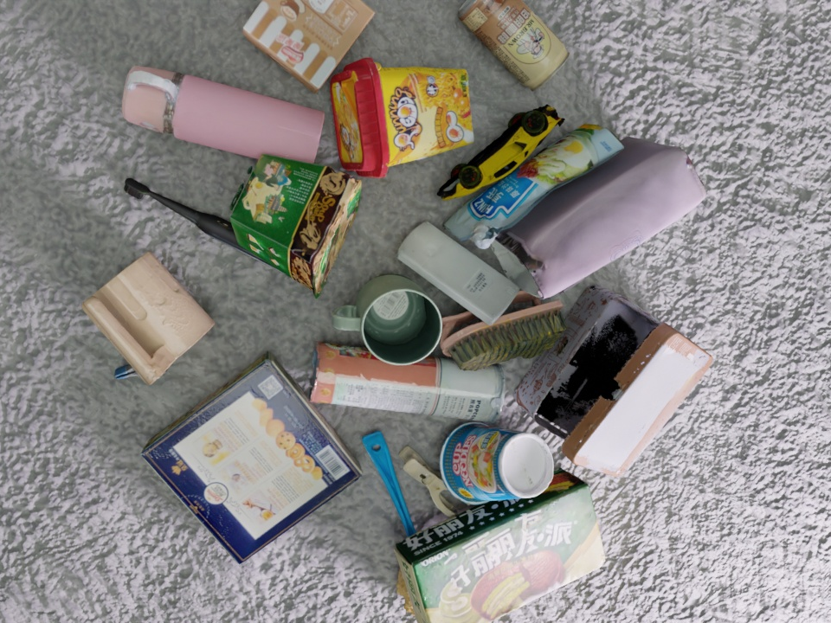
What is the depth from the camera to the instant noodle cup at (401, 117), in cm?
82.1
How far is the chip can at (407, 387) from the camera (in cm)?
90.2
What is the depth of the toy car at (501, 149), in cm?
85.7
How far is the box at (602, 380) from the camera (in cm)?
88.9
